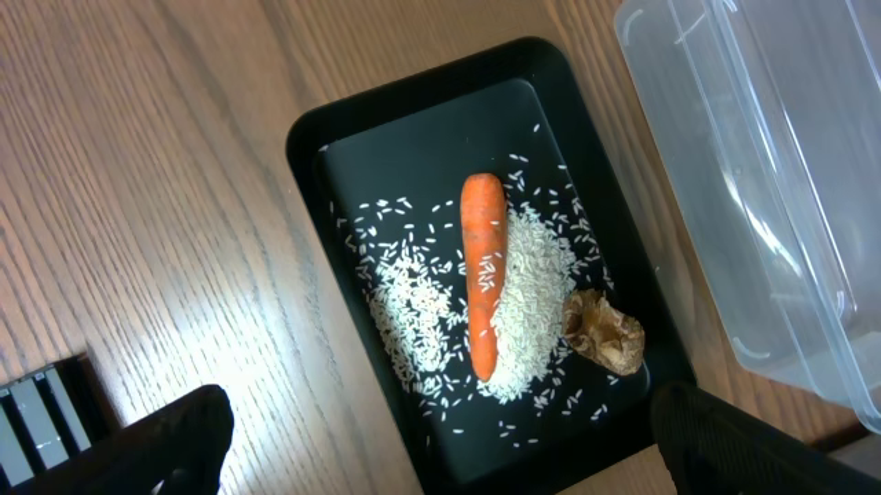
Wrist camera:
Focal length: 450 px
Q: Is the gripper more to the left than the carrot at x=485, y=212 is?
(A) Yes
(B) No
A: (A) Yes
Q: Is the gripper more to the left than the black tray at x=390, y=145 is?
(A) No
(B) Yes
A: (A) No
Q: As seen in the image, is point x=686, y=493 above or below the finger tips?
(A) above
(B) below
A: (B) below
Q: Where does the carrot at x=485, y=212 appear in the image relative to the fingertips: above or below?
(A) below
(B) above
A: (B) above
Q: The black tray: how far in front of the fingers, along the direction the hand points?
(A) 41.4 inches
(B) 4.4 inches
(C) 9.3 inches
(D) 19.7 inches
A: (C) 9.3 inches
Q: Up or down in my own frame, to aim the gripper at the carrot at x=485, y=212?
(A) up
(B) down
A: (B) down
